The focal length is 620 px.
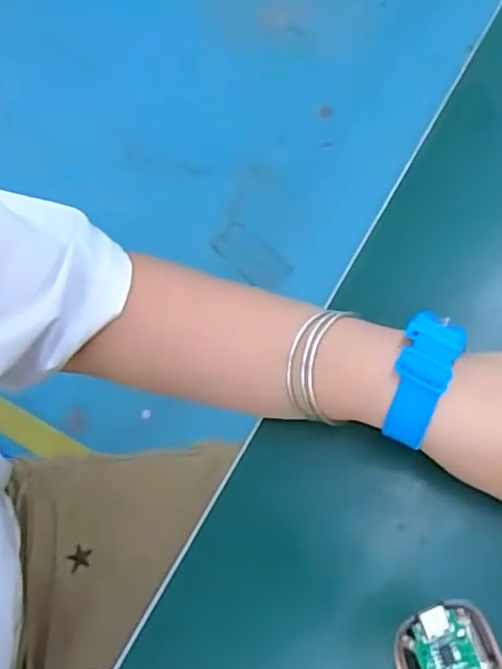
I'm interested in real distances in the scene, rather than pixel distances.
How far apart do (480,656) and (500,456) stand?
0.101 metres

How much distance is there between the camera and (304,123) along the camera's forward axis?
47.60 inches

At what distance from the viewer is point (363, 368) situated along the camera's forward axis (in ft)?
0.951

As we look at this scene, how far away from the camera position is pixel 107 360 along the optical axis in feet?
1.161

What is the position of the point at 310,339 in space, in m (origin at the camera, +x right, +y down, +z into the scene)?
(0.033, -0.001, 0.307)

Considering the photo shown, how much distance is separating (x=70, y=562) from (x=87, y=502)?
3.9cm

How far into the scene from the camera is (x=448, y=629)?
7.77 inches

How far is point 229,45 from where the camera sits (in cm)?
178.2

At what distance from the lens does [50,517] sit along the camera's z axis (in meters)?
0.489

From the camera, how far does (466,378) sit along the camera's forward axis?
0.916 ft

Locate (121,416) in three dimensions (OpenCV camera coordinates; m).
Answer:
(-0.131, 0.079, 0.718)

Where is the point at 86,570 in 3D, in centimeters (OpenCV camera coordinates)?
(-10.6, 15.4, 47.4)

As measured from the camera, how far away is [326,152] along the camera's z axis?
1.164 m

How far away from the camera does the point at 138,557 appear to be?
1.556 feet
